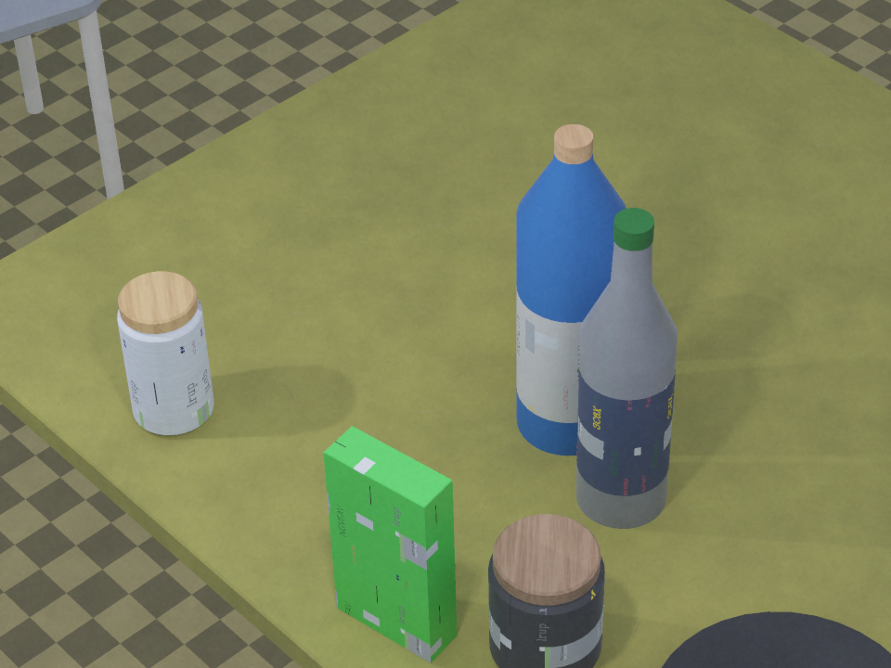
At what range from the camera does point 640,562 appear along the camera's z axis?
1.815m

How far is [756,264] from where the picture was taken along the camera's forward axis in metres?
2.077

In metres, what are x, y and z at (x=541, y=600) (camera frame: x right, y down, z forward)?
(0.071, 0.197, 1.653)

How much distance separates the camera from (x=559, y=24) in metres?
2.361

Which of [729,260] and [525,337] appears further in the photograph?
[729,260]

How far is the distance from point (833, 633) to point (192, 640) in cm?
136.5

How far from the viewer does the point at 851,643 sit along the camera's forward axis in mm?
1724

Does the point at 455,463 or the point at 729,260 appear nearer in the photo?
the point at 455,463

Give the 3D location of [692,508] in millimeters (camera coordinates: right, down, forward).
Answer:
(206, 145, 1857)

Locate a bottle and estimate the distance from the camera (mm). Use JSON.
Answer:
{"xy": [560, 285], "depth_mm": 1771}

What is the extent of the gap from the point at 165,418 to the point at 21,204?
1.756 metres

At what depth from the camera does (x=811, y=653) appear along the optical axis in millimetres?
1729

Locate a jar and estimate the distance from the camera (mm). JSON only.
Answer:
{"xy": [546, 595], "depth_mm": 1649}

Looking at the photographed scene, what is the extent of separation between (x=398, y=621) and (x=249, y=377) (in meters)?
0.337

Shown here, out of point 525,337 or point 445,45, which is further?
point 445,45

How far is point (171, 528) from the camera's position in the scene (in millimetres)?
1853

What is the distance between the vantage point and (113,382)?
1.981 m

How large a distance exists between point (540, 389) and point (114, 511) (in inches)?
53.71

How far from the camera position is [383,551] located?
1691 mm
